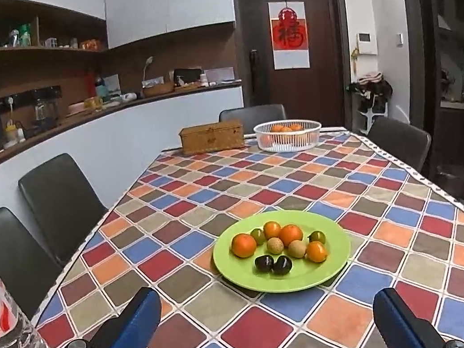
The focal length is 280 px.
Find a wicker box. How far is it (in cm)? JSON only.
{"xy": [216, 136], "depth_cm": 104.6}
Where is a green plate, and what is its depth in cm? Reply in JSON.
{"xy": [305, 273], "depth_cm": 38.9}
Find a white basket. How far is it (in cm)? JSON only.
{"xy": [271, 140], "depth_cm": 97.3}
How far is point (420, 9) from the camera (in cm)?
135.4
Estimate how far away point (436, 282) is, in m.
0.345
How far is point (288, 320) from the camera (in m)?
0.327
